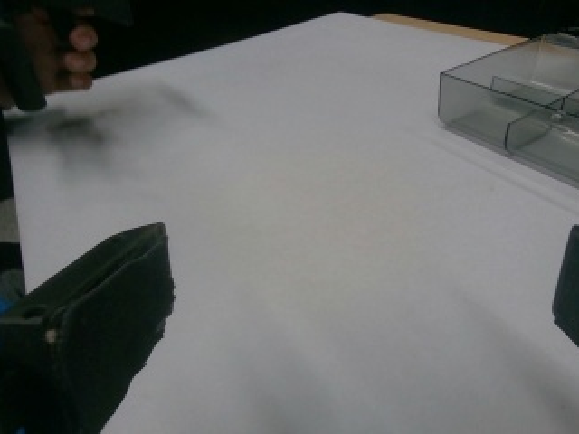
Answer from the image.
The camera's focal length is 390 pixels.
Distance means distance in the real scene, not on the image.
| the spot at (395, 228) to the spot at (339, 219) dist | 3.4 cm |
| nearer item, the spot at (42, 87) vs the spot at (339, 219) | the spot at (339, 219) |
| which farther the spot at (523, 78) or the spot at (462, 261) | the spot at (523, 78) |
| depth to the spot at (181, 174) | 30.1 cm |
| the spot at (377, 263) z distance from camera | 20.2 cm |
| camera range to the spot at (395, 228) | 22.1 cm |
